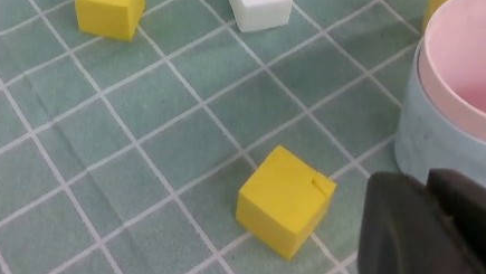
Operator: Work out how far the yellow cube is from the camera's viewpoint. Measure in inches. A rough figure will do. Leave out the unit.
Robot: 13
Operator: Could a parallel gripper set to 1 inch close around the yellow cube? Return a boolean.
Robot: false
